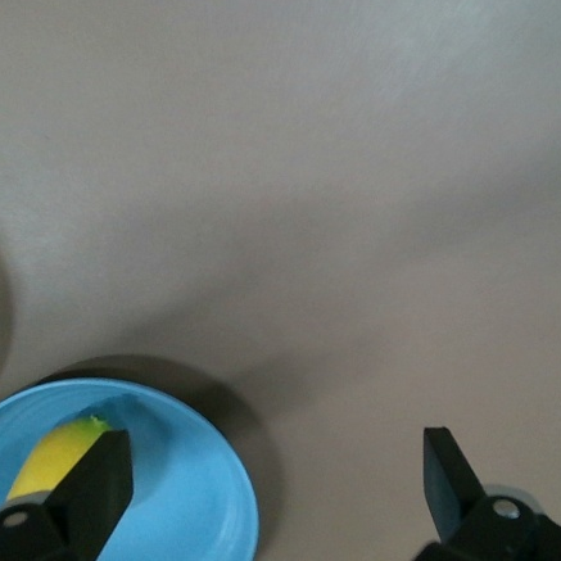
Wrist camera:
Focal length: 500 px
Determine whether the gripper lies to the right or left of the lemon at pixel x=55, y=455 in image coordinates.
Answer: right
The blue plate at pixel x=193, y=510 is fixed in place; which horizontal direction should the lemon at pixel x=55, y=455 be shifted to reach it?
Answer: right
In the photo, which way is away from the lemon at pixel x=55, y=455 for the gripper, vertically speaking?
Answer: up
